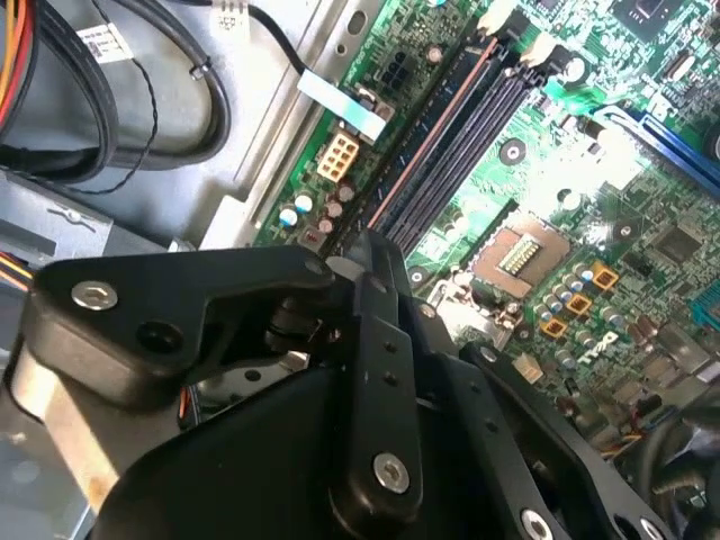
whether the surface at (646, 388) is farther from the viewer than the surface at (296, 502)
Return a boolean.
true
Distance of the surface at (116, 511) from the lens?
5.0 centimetres
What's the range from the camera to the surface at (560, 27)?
17.3 centimetres
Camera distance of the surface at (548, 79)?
18.2 centimetres
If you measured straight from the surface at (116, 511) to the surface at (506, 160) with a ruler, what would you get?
19.2 centimetres
